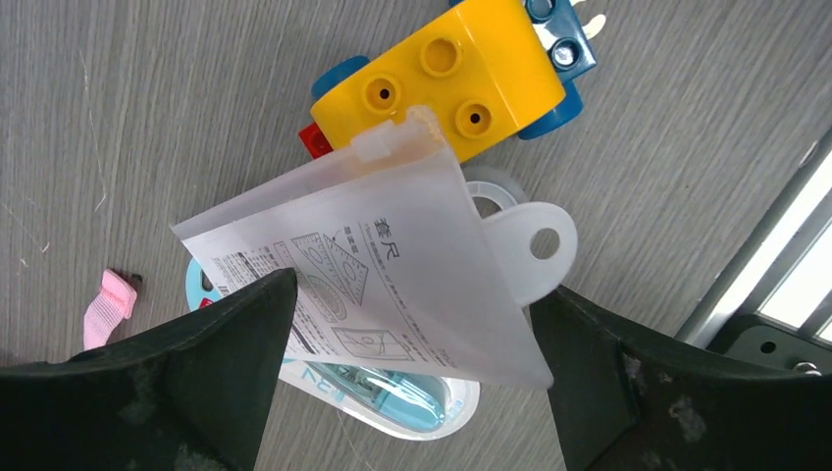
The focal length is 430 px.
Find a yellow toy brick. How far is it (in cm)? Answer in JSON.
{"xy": [472, 74], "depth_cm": 9.7}
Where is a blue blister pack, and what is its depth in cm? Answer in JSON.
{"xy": [402, 397], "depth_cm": 21.5}
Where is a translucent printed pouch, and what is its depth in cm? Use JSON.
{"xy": [392, 246], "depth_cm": 11.5}
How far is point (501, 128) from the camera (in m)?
0.101
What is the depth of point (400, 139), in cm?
9.5
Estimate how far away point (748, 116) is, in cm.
17.2
